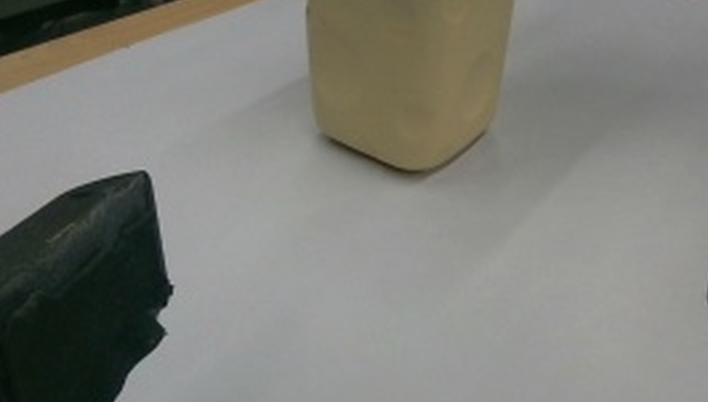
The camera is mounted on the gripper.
Between the surface at (54, 46) and the surface at (139, 339), the one closer to the camera is the surface at (139, 339).
Going straight from the cup at (408, 30) to the surface at (658, 9) covers 34 cm.
The range from the camera to the cup at (408, 30) is 24 cm.
